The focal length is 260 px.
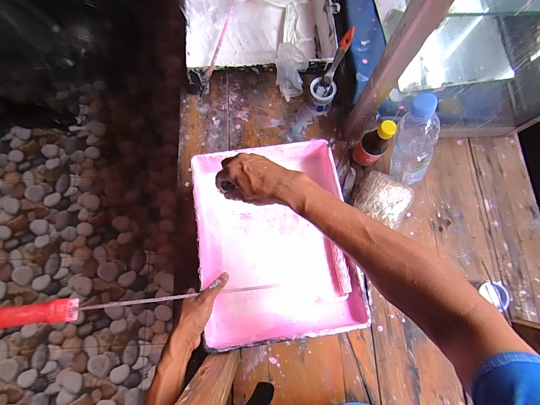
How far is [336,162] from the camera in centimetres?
59.7

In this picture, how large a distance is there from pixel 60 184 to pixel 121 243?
47.1 centimetres

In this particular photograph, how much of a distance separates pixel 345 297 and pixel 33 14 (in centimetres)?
146.8

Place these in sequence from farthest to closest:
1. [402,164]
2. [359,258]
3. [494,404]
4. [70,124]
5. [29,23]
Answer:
[70,124], [29,23], [402,164], [359,258], [494,404]

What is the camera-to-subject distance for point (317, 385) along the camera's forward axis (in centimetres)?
50.1

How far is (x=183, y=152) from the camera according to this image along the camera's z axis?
607mm

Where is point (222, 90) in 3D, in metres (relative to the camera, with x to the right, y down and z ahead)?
(-0.116, -0.274, 0.640)

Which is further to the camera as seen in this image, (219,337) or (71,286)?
(71,286)

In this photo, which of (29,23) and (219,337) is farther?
(29,23)

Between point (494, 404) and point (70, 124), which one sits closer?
point (494, 404)

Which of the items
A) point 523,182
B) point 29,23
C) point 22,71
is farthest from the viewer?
point 22,71

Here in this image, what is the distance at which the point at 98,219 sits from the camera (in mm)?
1308

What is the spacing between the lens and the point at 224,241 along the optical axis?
19.76 inches

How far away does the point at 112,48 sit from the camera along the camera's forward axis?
1.263 metres

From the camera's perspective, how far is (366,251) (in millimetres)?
280

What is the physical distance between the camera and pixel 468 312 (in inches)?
8.99

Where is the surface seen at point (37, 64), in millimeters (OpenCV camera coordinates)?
(-1012, -602, 1143)

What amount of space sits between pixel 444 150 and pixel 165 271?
1232 mm

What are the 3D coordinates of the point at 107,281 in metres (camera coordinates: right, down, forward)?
(-0.768, 0.375, 1.237)

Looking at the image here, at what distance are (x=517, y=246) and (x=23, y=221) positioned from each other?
1.918 m

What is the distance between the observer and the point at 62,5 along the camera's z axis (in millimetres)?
1040

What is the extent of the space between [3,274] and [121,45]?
124.1 cm

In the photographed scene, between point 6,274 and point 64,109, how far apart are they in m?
0.860
